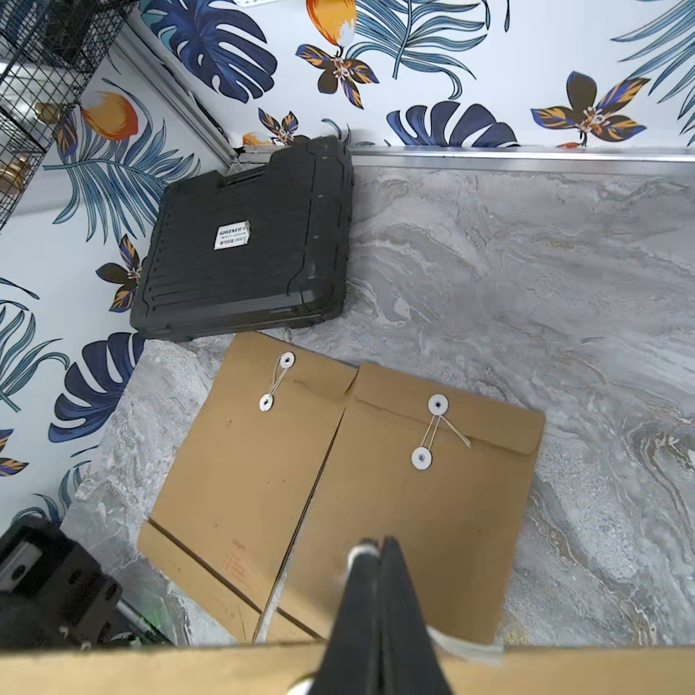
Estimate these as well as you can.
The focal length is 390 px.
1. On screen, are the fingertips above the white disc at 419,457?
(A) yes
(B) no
(B) no
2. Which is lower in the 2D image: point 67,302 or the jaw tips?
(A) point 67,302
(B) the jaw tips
(B) the jaw tips
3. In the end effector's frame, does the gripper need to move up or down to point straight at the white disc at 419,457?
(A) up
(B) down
(B) down
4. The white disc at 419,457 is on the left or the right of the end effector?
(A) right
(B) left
(A) right
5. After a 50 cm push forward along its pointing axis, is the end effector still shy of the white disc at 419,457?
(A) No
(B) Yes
(A) No
